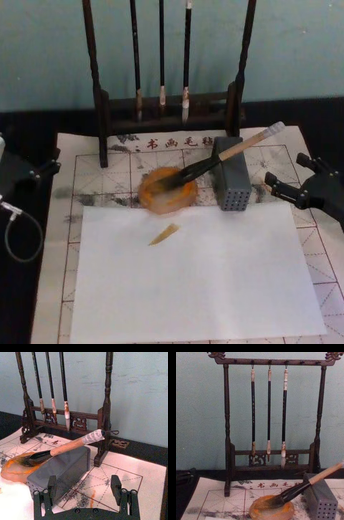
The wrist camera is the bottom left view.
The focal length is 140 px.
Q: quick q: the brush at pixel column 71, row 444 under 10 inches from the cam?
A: Yes
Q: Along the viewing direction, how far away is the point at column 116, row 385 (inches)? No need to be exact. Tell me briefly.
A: Around 15 inches.
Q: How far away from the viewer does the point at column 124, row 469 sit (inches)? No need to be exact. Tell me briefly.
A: Looks like 12 inches.
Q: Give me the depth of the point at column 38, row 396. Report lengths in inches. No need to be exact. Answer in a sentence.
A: That's 22 inches.
